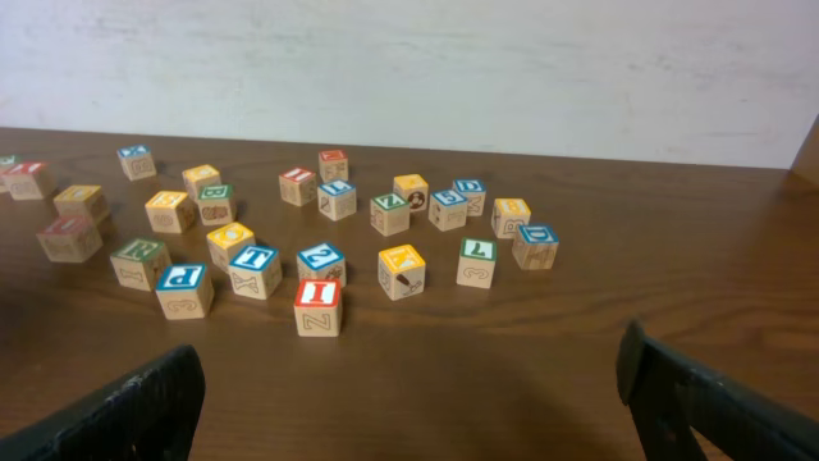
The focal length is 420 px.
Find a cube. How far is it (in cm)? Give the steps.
Position in the image: (402, 266)
Endpoints: (395, 247), (408, 295)
Apparent size = sqrt((408 - 395)^2 + (295 - 247)^2) = 50 px
Actual size ≈ 4.1 cm
Depth = focal length * actual size / apparent size = 420 * 4.1 / 50 = 34.4 cm
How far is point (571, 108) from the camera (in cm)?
57.4
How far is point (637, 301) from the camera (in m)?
0.348
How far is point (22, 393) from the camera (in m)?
0.259
